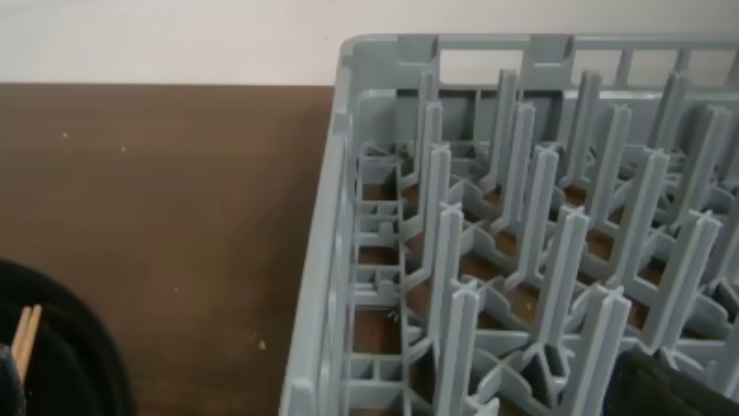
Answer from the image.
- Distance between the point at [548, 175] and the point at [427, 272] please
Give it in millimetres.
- approximately 85 mm
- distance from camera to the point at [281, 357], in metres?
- approximately 0.322 m
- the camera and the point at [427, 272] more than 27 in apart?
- no
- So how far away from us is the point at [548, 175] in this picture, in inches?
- approximately 12.6 in
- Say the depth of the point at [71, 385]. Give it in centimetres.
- approximately 29.3 cm
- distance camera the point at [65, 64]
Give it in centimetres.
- approximately 61.1 cm
